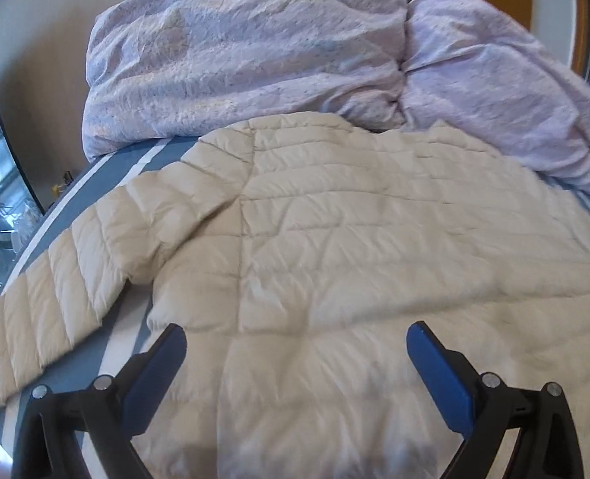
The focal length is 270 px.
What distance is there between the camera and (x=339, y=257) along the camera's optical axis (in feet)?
0.617

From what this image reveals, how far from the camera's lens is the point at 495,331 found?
0.132m

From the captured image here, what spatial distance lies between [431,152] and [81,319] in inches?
17.14

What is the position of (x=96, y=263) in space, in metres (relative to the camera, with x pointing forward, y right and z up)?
(0.176, -0.166, -0.017)

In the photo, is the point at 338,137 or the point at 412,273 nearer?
the point at 412,273

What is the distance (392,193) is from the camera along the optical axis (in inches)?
9.93

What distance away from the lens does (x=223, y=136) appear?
312mm

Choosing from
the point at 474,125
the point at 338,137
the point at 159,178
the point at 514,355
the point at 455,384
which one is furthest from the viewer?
the point at 474,125

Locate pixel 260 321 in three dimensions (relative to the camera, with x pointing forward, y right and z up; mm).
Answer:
(155, -21, -50)

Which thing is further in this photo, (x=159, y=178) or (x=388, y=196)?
(x=159, y=178)

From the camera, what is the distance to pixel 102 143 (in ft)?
1.303

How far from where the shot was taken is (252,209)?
0.236 m

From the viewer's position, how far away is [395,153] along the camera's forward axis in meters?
0.307

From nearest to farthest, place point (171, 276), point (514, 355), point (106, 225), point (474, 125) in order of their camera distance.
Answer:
point (514, 355)
point (171, 276)
point (106, 225)
point (474, 125)

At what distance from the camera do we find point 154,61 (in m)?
0.340

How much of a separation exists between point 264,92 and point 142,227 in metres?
0.292

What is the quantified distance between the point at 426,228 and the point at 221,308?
6.96 inches

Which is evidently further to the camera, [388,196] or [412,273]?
[388,196]

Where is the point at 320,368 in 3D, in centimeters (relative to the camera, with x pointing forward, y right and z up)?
(13.3, 1.4, -7.1)

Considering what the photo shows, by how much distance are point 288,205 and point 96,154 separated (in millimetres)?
470

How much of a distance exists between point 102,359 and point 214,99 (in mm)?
401

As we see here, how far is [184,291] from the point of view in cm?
16.7

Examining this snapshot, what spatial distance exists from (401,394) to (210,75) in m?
0.467
